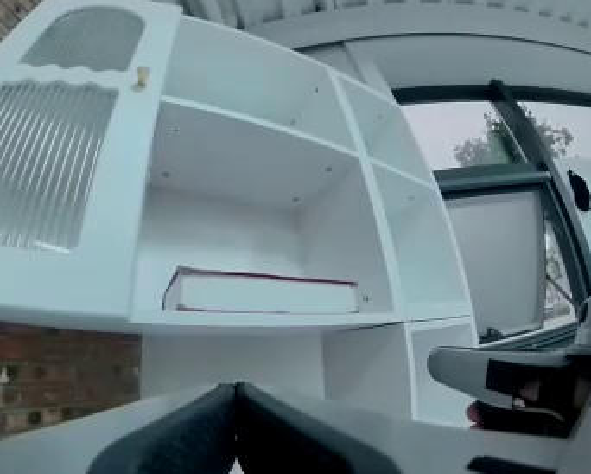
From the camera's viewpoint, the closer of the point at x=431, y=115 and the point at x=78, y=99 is the point at x=78, y=99.
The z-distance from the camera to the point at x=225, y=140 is 466 mm.
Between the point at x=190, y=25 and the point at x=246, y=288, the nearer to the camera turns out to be the point at x=246, y=288.
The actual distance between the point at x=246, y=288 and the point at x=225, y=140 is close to 293 mm.
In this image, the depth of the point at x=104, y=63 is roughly 312 mm.
